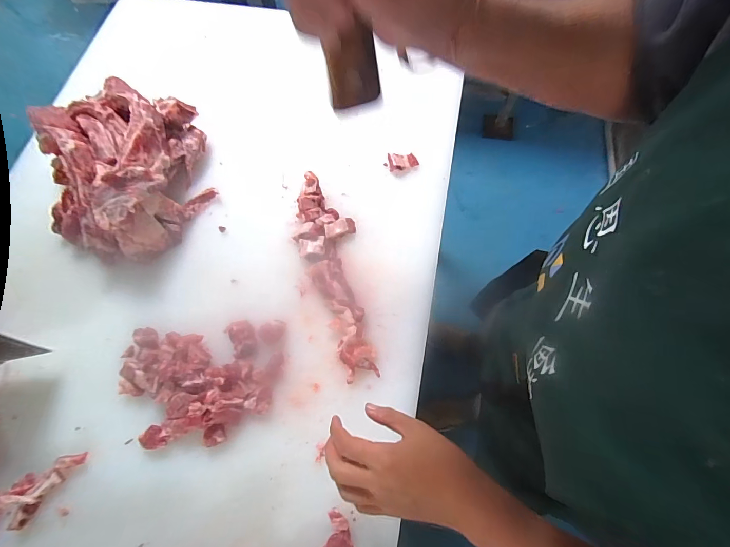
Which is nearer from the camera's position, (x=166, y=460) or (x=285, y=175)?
(x=166, y=460)

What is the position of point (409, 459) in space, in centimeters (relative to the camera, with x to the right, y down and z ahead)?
(4.4, 18.1, 34.6)

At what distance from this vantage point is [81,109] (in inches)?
21.85

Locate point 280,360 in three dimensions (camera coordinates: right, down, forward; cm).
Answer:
(-12.2, 12.5, 51.1)

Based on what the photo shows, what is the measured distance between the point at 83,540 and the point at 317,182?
565 millimetres

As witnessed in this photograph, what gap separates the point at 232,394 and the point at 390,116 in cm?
50.1

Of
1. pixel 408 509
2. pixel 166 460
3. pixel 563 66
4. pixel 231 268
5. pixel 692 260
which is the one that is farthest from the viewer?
pixel 231 268

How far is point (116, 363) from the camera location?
518 millimetres

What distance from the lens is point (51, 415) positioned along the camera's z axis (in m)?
0.490

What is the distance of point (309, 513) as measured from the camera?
446mm

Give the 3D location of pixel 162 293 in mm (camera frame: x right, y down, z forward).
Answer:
(-308, 31, 545)

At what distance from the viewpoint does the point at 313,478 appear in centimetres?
46.1

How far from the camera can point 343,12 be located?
198 millimetres

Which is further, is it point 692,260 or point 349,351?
point 349,351

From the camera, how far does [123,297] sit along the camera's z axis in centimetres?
54.5

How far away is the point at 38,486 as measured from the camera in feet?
1.451

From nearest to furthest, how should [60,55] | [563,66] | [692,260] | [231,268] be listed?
[692,260]
[563,66]
[231,268]
[60,55]

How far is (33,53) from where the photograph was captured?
1657mm

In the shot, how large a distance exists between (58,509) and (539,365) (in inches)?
23.12

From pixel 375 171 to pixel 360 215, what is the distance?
87 mm

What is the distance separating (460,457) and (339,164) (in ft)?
1.559

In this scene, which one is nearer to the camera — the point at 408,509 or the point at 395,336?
the point at 408,509

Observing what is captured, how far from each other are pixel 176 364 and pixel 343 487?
11.32 inches
